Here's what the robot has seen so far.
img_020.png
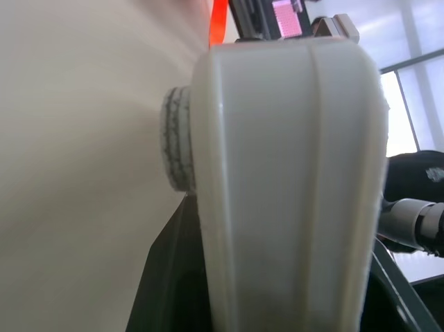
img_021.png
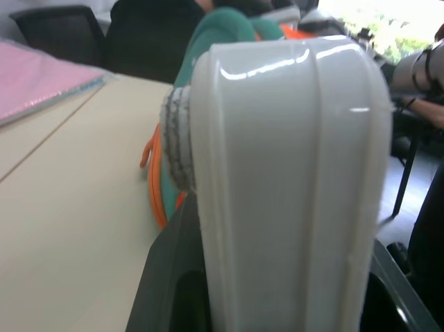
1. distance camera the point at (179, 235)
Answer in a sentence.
The camera is 6.5 centimetres from the point at (179, 235).
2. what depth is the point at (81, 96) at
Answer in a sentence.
That's 49.7 centimetres.
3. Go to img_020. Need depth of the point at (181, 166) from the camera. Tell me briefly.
Depth: 6.1 centimetres.
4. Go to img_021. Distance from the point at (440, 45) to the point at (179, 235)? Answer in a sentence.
My estimate is 45.7 centimetres.
